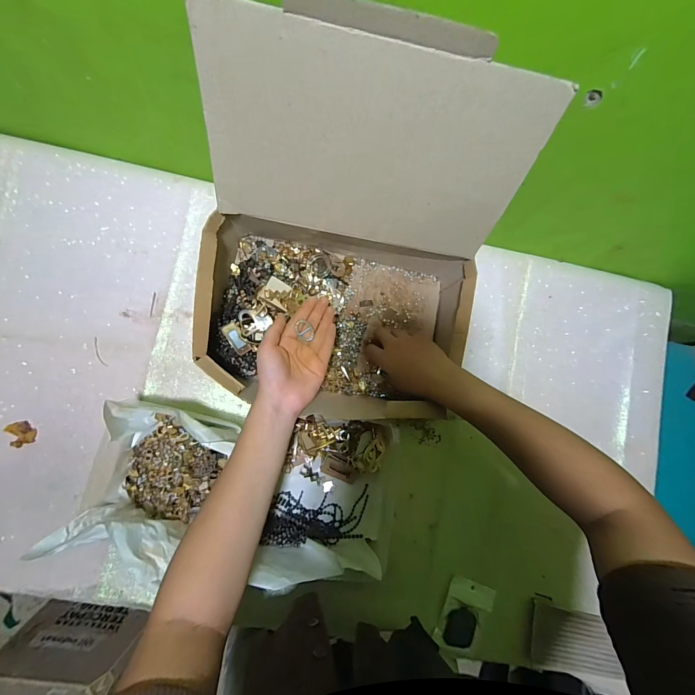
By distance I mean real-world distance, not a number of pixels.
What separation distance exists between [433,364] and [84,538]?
43.0cm

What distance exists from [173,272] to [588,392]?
656 mm

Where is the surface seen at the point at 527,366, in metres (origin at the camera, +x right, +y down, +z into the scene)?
(0.281, 0.029, 0.538)

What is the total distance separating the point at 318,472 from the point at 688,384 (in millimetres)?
749

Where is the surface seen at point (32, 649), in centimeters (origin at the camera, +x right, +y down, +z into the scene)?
(-70.7, 67.9, 77.4)

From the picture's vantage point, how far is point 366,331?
50.5cm

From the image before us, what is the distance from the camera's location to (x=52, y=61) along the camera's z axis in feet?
1.179

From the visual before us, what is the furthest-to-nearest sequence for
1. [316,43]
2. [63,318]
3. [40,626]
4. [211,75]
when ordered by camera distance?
[40,626] → [63,318] → [211,75] → [316,43]

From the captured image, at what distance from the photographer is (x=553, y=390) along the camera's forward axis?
0.533 metres

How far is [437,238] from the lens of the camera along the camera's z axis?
41.3 centimetres

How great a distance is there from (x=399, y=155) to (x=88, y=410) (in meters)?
0.511

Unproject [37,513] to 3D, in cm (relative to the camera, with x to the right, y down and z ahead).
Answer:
(-41.3, 22.1, 45.8)

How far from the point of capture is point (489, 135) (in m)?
0.314

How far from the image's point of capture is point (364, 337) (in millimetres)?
505

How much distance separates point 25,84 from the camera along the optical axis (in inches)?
15.53

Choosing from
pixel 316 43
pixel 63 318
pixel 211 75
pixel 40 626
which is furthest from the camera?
pixel 40 626

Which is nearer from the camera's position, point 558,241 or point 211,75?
point 211,75

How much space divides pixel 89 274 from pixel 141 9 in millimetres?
342

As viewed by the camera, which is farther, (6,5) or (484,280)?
(484,280)

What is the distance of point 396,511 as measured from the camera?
50.1 centimetres

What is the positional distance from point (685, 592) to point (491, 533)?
299mm

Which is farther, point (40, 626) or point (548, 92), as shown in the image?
point (40, 626)

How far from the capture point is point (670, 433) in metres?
0.677
